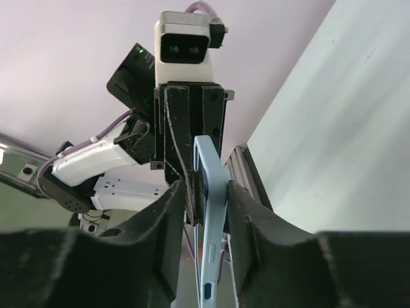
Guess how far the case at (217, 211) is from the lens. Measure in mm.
146 millimeters.
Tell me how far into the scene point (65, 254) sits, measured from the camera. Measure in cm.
3.2 centimeters.
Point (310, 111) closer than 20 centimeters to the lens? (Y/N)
N.
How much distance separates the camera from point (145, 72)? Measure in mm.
297 millimeters.
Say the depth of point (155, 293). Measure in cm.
7.0 centimeters.
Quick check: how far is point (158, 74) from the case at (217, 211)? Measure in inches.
6.2 inches.
